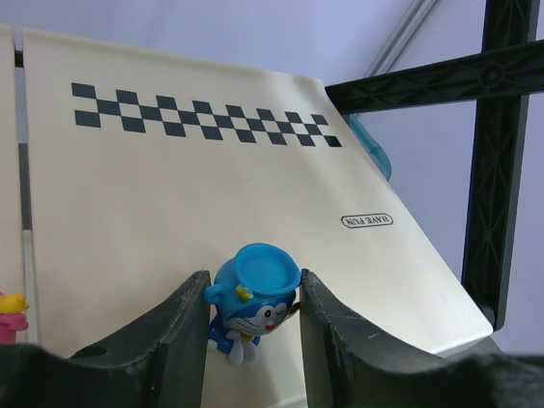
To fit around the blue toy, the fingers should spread 3 centimetres.
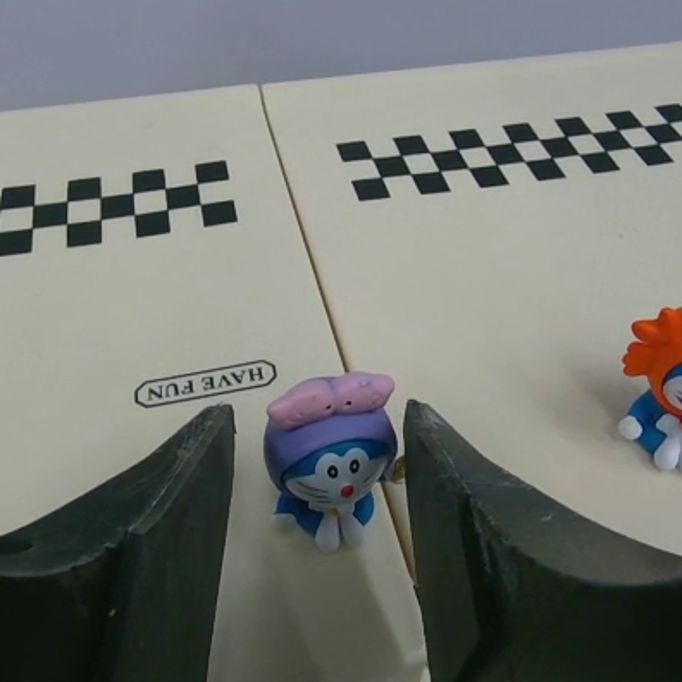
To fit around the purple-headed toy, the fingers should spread 3 centimetres.
